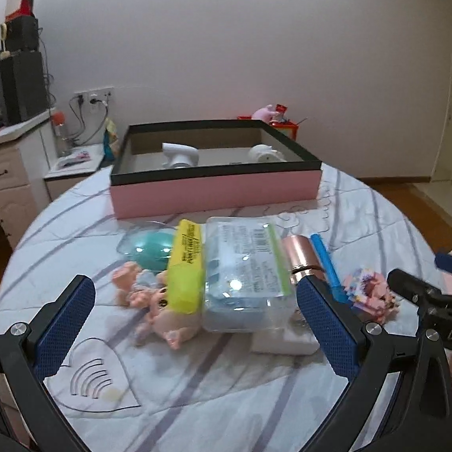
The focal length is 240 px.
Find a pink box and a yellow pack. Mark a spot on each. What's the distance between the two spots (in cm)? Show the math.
Pink box: pixel (215, 193), depth ~ 29.6 cm
Yellow pack: pixel (186, 266), depth ~ 16.2 cm
Gap across the image ~ 6.5 cm
Depth gap = 29.6 - 16.2 = 13.4 cm
Total distance = sqrt(gap across the image**2 + depth gap**2) = sqrt(6.5**2 + 13.4**2) = 14.9 cm
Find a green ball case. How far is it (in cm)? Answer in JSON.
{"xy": [148, 251], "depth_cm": 20.4}
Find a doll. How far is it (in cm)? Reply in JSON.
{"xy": [160, 302], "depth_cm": 16.1}
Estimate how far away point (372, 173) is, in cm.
182.5
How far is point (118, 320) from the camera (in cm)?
17.3
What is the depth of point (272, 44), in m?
1.198
